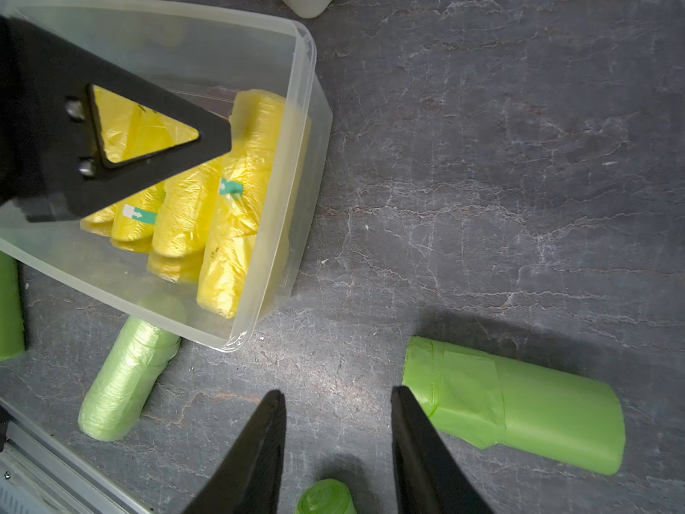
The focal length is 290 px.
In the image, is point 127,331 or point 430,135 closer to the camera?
point 430,135

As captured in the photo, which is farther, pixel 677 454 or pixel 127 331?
pixel 127 331

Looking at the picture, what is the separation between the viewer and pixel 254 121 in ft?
0.579

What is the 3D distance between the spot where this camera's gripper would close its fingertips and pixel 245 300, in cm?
10.3

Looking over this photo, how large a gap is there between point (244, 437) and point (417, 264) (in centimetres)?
19.5

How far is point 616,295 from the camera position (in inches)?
8.15

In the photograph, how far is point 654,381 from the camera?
20.4 centimetres

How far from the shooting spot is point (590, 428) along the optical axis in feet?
0.582

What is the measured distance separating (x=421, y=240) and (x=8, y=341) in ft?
1.640

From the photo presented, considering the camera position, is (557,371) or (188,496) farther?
(188,496)

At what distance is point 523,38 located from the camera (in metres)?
0.215

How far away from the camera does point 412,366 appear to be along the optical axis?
0.657 feet

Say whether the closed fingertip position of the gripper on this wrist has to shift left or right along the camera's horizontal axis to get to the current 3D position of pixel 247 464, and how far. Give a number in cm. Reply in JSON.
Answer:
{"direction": "left", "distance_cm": 1.8}

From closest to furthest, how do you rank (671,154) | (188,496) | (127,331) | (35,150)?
(35,150) → (671,154) → (127,331) → (188,496)

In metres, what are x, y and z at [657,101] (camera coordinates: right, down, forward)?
(0.213, -0.098, 0.197)

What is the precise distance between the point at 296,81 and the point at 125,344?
27.1cm

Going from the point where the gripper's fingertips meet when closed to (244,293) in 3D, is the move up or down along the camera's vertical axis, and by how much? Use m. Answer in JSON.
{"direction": "up", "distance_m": 0.027}

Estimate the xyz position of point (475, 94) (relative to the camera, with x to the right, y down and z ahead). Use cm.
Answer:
(10.4, -11.9, 22.4)

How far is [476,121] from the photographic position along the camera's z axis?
0.225m

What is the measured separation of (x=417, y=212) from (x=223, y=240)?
15.1 centimetres

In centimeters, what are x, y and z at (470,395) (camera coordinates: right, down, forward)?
(8.2, 8.2, 18.9)

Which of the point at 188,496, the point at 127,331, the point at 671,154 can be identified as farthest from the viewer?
the point at 188,496

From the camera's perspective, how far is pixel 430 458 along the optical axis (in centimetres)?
6.3

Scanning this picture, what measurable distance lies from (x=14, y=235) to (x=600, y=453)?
46.3 centimetres

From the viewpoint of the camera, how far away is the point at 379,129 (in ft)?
0.800

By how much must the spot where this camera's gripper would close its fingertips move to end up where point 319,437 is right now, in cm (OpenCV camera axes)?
(-2.0, 10.5, 17.1)

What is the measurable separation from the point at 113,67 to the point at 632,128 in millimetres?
306
